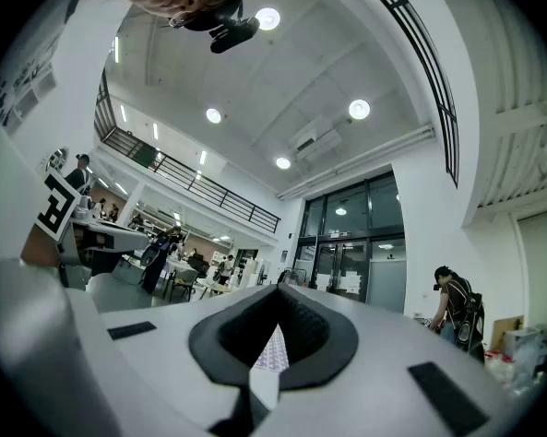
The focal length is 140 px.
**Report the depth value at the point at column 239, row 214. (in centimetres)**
Roughly 599.5 cm.

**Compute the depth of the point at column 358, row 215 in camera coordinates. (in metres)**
Roughly 4.168 m.

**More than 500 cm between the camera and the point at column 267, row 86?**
No.

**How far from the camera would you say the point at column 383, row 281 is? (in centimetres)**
Roughly 292.4 cm.

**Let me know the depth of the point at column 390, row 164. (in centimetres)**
Roughly 336.4 cm.

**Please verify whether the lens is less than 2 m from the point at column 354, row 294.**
No.

